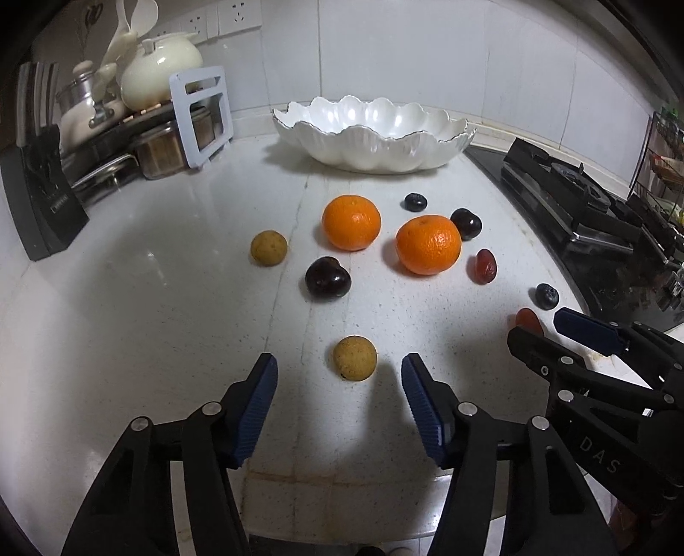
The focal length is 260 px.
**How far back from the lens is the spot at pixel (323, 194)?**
0.266 m

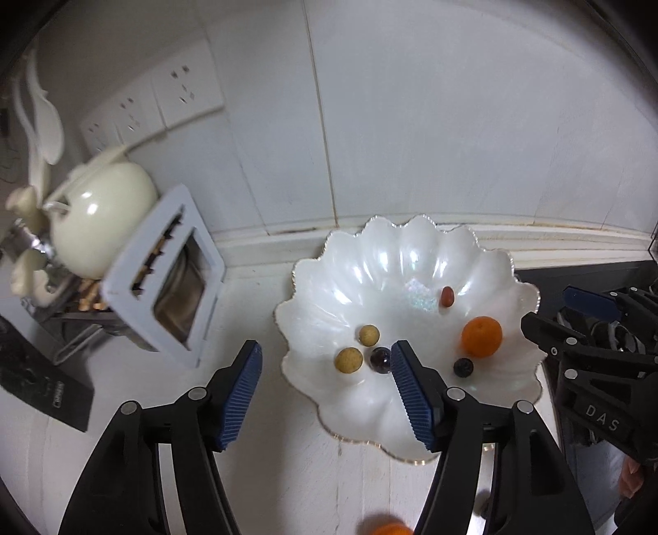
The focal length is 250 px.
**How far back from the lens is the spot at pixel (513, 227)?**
0.321 m

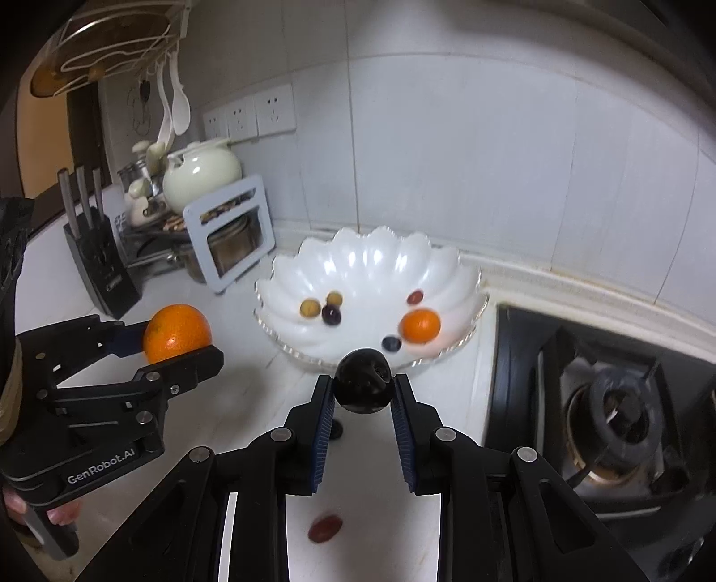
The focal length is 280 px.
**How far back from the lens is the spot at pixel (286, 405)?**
0.276 m

